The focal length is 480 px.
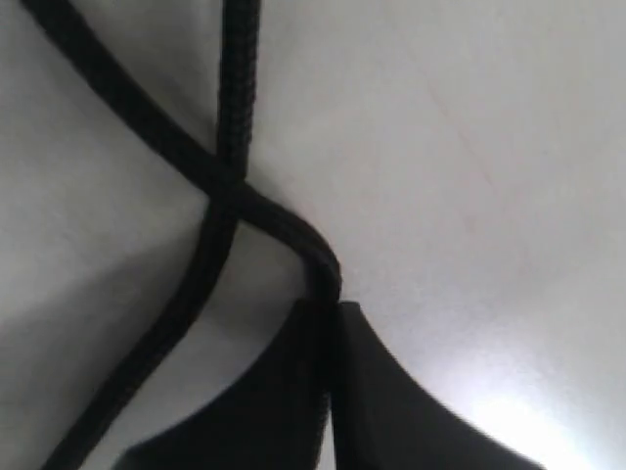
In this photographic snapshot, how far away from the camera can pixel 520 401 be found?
186 mm

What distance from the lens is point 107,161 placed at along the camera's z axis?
0.315 feet

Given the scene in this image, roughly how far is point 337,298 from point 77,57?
0.263 feet

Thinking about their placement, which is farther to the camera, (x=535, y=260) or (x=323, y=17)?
(x=535, y=260)

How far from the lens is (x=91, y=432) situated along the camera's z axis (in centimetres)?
11.5

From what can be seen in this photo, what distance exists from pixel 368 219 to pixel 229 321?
0.145 feet

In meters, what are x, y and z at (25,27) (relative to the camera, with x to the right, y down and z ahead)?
(-0.049, -0.032, 0.083)

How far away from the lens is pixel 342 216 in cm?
12.3

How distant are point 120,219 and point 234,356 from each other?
0.157 ft

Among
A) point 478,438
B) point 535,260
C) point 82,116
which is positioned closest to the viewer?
point 478,438

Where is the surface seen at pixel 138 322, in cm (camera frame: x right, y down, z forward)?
(-4.0, 2.5, 11.2)

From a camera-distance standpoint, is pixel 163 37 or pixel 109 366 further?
pixel 109 366

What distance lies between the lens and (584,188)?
0.156 meters

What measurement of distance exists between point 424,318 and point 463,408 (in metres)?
0.049

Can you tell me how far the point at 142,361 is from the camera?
0.113m

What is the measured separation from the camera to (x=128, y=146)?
0.097 m

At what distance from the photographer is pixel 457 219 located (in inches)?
5.47
